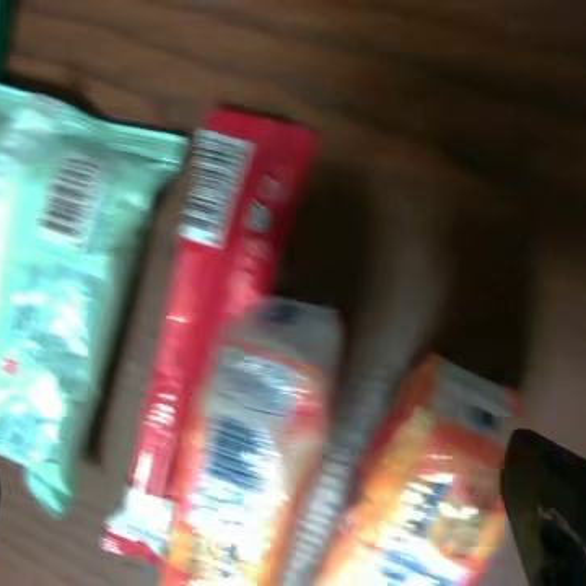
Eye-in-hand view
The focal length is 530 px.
Prompt: Would a block dropped immediately to the image-right of the red packet located at (210, 293) crowd the space between the red packet located at (210, 293) and the wipes pack located at (33, 279)?
[1] yes [2] no
Response: [2] no

Prompt: If the wipes pack located at (33, 279) were nudged slightly to the left from the camera's view, would the wipes pack located at (33, 279) and the orange packs located at (253, 440) end up closer together or further apart?
[1] further apart [2] closer together
Response: [1] further apart

Prompt: Trimming the image upward from its lower edge, which of the wipes pack located at (33, 279) or the orange packs located at (253, 440) is the last to be trimmed off?
[1] the wipes pack [2] the orange packs
Response: [1] the wipes pack

